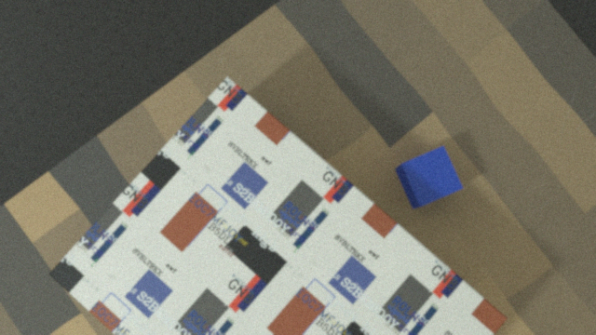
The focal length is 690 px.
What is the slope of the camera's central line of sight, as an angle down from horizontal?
About 84 degrees.
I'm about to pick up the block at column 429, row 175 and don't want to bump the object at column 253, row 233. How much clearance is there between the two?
About 2.1 cm.
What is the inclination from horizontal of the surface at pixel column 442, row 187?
About 0 degrees.
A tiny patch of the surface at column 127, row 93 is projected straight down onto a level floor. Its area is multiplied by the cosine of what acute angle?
About 0 degrees.
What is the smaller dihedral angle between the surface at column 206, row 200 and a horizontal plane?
About 0 degrees.
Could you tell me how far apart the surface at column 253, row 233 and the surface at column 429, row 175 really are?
About 11.8 cm.
